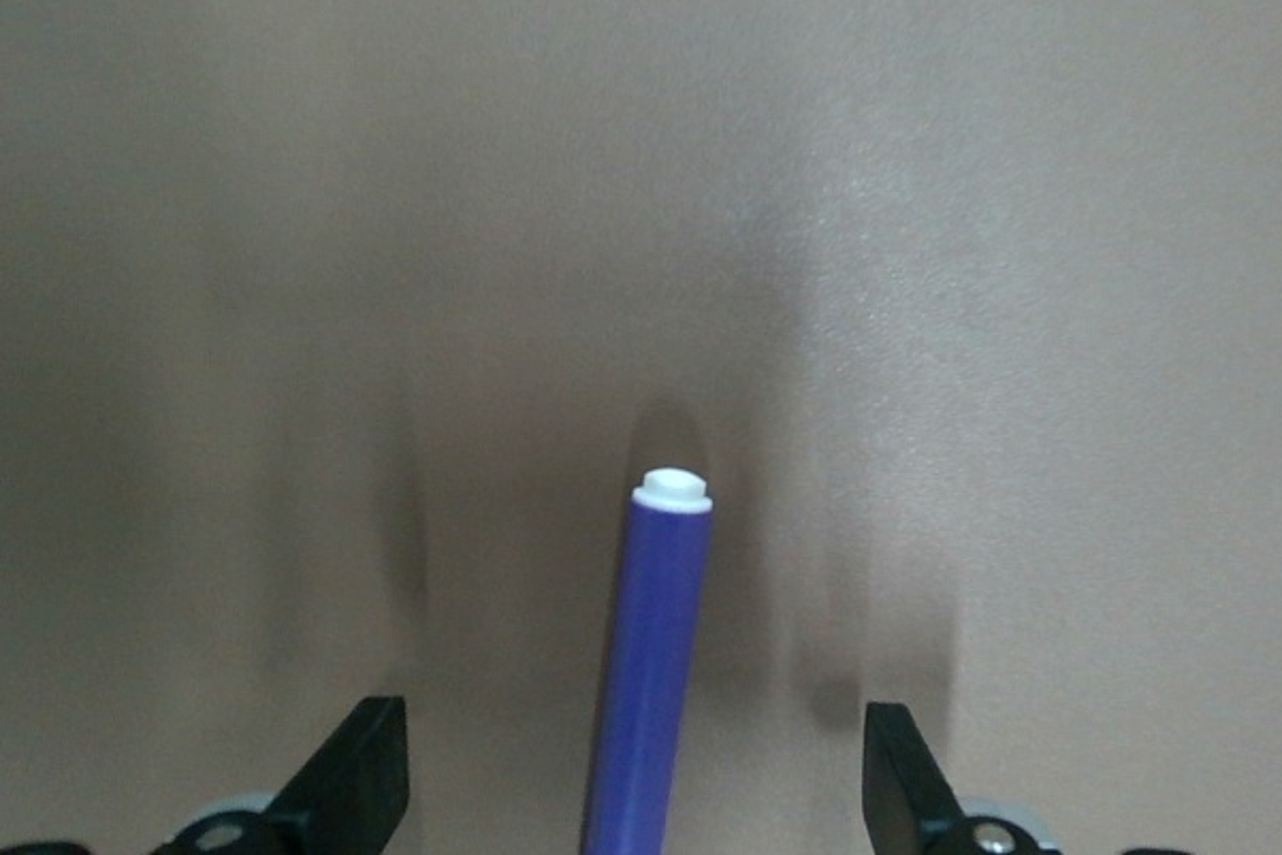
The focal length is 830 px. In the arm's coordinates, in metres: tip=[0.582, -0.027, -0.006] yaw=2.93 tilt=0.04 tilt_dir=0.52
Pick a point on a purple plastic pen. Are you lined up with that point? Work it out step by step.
Purple plastic pen: at (670, 508)
Going straight down, the gripper lands at: (637, 724)
Error right in the image ≈ 0.008 m
Error up in the image ≈ 0.047 m
Image right, in the arm's axes = (cos(yaw), sin(yaw)) = (cos(2.93), sin(2.93)) = (-0.978, 0.210)
Image up, in the arm's axes = (-sin(yaw), cos(yaw)) = (-0.210, -0.978)
Move = error right * image right + error up * image up = 0.008 * (-0.978, 0.210) + 0.047 * (-0.210, -0.978) = (-0.018, -0.044) m
Target = tip + move = (0.582, -0.027) + (-0.018, -0.044) = (0.564, -0.071) m
Length of the move = sqrt((-0.018)^2 + (-0.044)^2) = 0.048 m
Lined up (within 0.02 m)? 0.048 >= 0.02, so no
